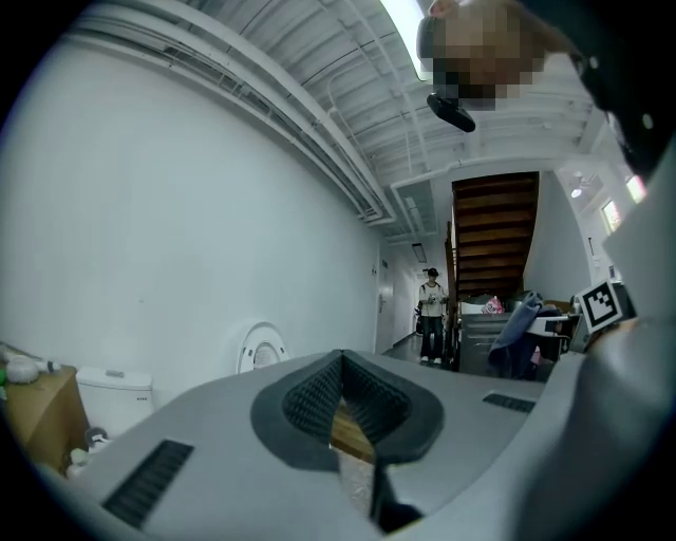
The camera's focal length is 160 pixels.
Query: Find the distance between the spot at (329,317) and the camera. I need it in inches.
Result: The depth is 63.6in.
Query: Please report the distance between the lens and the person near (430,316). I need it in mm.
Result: Roughly 2097mm from the viewpoint.
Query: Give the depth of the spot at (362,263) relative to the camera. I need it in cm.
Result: It's about 233.5cm away.
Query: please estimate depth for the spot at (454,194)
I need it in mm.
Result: Estimated at 1692mm.
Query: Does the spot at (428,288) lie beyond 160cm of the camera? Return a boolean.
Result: True
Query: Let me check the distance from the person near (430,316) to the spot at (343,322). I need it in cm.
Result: About 130.4cm apart.
